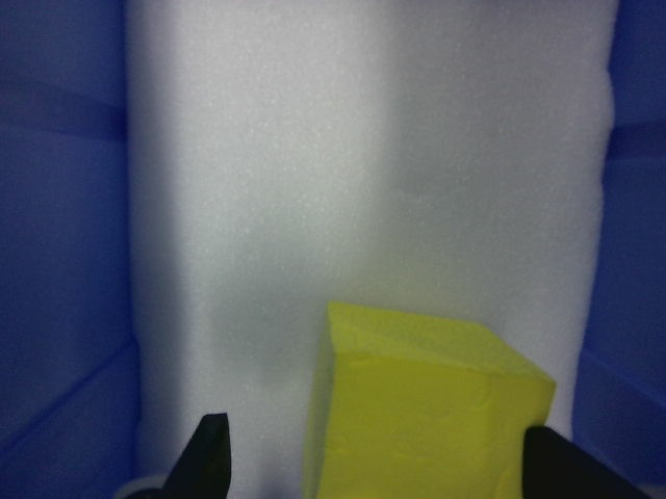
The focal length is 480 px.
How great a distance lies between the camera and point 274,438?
18.6 centimetres

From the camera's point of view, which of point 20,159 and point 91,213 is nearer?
point 20,159

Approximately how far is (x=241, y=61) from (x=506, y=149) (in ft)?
0.324

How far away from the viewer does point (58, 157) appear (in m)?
0.131

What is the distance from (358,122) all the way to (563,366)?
0.122 meters

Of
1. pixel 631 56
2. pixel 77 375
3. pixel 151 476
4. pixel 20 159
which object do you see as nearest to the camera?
pixel 20 159

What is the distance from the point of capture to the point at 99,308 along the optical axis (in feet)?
0.505

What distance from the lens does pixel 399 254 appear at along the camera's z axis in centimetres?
17.9

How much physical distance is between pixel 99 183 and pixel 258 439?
4.33 inches

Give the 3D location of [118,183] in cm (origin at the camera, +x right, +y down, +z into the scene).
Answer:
(-7.5, -2.3, 16.5)

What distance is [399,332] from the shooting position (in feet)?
0.505

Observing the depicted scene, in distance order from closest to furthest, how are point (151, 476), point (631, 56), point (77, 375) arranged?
1. point (77, 375)
2. point (631, 56)
3. point (151, 476)

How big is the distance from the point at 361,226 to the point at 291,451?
0.302 ft

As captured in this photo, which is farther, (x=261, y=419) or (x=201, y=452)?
(x=261, y=419)

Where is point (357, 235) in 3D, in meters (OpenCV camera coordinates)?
(0.007, -0.005, 0.177)

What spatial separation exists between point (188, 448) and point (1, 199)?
74mm

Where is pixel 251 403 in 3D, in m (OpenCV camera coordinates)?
(-0.033, 0.059, 0.184)

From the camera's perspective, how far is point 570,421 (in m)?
0.190

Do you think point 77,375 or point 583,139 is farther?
point 583,139

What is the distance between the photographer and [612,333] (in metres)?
0.170

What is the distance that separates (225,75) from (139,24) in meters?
0.033

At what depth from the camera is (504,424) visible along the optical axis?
5.13 inches

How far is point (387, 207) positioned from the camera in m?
0.176
